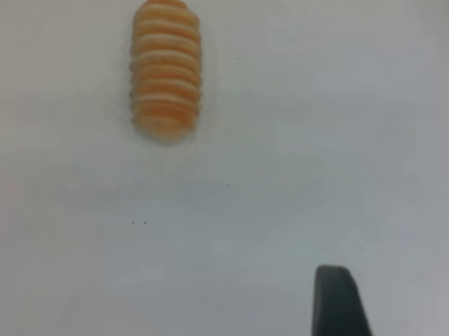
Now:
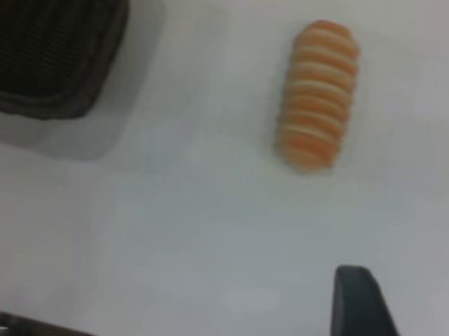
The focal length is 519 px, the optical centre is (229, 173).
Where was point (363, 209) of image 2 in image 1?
[233, 164]
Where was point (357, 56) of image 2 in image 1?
[197, 25]
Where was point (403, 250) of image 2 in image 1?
[277, 194]
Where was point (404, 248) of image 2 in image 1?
[278, 191]
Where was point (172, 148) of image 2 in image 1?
[26, 144]
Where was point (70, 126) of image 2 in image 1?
out of view
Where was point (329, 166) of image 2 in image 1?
[192, 128]
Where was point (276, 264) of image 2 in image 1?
[159, 235]
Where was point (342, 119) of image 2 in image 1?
[195, 82]
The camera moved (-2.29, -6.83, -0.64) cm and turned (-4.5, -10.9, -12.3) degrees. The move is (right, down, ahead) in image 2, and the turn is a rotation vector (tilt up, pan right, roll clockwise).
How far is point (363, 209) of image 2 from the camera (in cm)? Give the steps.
Match in image 1: (233, 164)
Lens distortion: small
Corrected for the turn = (233, 164) rotated by (4.5, 10.9, 12.3) degrees = (339, 135)
Shift in y = 135 - 209 = -74 px
Pixels from centre = 135 - 173 = -38 px
Depth = (focal length * move down - pixels from centre * move ahead) / shift = (519 * (-6.83) - (-38) * (-0.64)) / (-74) = (-3544.77 - 24.32) / (-74) = -3569.09 / (-74) = 48.2 cm
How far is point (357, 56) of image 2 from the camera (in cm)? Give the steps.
Match in image 1: (197, 25)
Lens distortion: small
Corrected for the turn = (197, 25) rotated by (4.5, 10.9, 12.3) degrees = (334, -15)
Shift in y = -15 - 56 = -71 px
Pixels from centre = -15 - 173 = -188 px
Depth = (focal length * move down - pixels from centre * move ahead) / shift = (519 * (-6.83) - (-188) * (-0.64)) / (-71) = (-3544.77 - 120.32) / (-71) = -3665.09 / (-71) = 51.6 cm
